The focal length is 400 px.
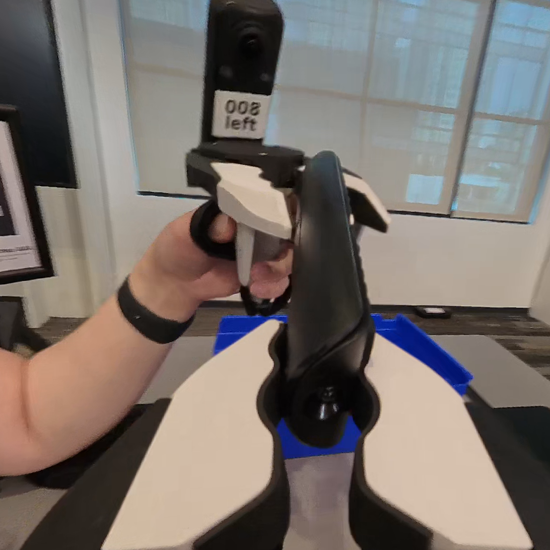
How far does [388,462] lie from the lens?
70mm

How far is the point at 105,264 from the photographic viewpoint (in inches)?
109.62

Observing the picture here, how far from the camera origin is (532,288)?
325.5 cm

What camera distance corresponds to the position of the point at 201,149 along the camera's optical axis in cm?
28.0

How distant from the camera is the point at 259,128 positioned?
0.318m

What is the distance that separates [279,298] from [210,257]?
57 mm

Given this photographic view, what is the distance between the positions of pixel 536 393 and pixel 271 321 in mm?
650

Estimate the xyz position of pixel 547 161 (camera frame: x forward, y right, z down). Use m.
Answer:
(3.076, 2.122, -0.855)

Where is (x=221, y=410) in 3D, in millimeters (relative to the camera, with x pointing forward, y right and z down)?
(89, -12, 31)

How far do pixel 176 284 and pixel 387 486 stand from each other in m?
0.287

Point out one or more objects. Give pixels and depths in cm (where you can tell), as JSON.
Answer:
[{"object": "grey table", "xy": [496, 368], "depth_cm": 66.7}, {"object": "remote", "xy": [326, 286], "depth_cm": 10.6}, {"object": "blue bin", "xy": [429, 353]}]

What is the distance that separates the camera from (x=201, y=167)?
0.244 metres

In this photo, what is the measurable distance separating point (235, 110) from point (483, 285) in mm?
3418

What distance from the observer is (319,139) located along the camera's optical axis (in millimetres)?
2918

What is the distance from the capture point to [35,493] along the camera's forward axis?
15.01 inches
